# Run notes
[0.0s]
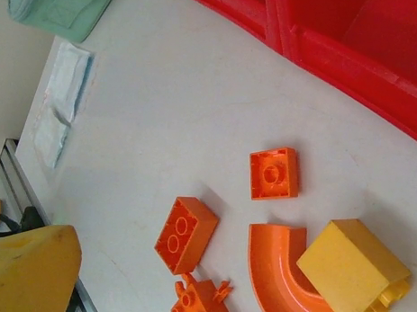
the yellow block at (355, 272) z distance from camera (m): 0.165
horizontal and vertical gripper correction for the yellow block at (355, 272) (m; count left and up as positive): [-0.048, -0.067]
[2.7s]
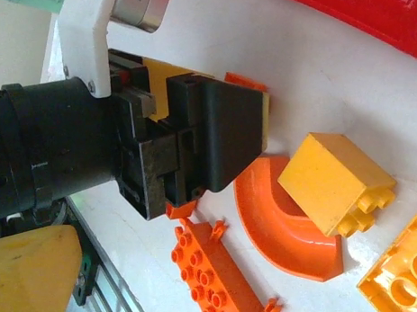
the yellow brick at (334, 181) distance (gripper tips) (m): 0.074
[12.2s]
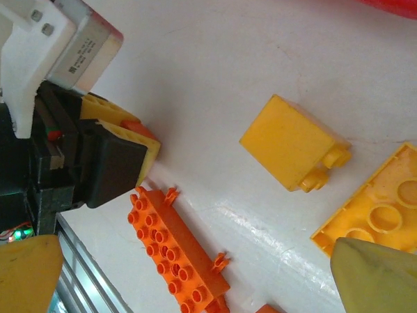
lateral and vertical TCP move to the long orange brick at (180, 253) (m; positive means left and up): [+0.011, -0.079]
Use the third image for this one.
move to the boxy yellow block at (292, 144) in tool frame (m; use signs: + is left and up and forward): [-0.045, +0.017, +0.050]
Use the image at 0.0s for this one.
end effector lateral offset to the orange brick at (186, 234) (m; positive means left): +0.049
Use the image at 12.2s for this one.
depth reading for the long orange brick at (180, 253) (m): 0.194
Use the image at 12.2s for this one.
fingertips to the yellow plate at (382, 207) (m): 0.090
